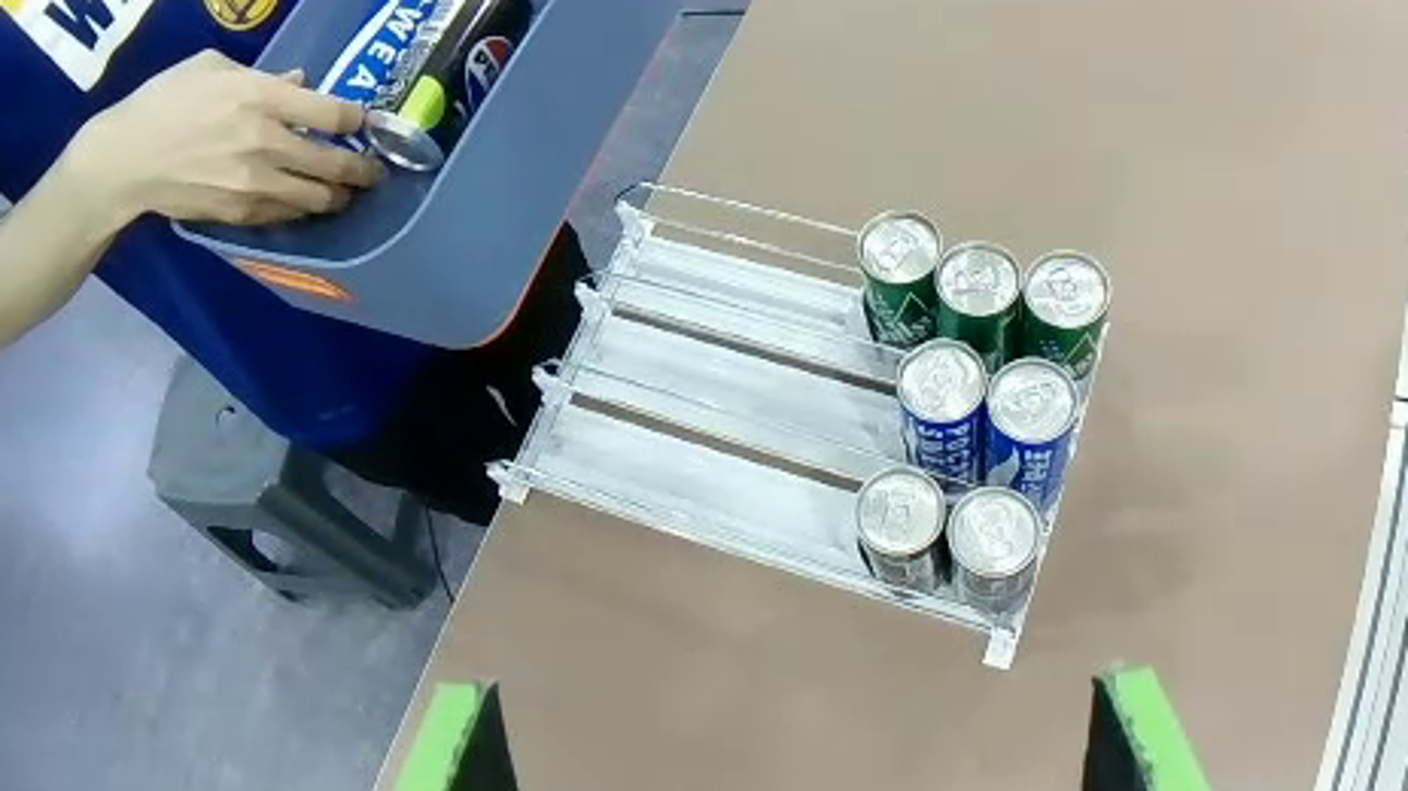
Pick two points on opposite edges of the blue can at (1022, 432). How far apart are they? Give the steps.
True size ≈ 4.6 cm
Edge pixels: (988, 427), (1069, 440)
Size in the image = √((1069 - 988)² + (440 - 427)²) = 82 px
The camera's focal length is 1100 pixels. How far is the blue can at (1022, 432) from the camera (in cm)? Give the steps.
Depth = focal length × true size / size in the image = 1100 × 4.6 / 82 = 61.7 cm
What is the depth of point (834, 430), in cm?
76.0
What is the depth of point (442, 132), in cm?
59.6
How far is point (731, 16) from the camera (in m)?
2.197
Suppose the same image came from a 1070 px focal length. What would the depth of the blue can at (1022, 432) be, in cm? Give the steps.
Depth = focal length × true size / size in the image = 1070 × 4.6 / 82 = 60.0 cm
